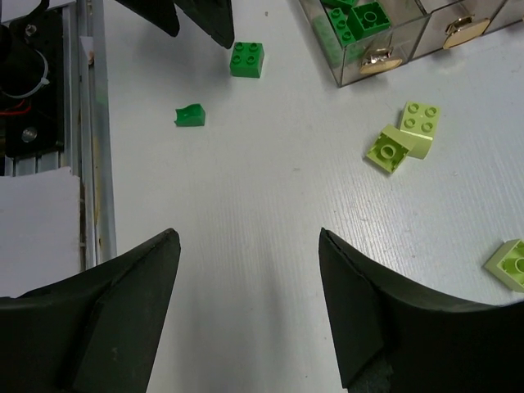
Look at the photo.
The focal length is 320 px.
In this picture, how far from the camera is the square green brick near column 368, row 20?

About 341 millimetres.

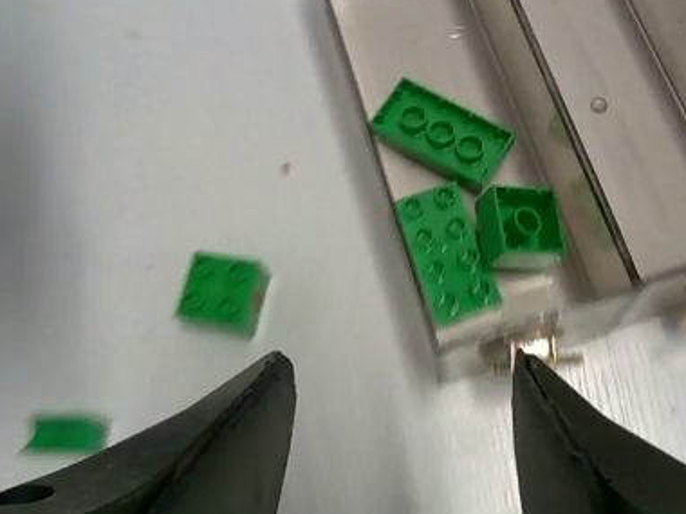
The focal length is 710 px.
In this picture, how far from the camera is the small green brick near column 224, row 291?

About 311 millimetres.

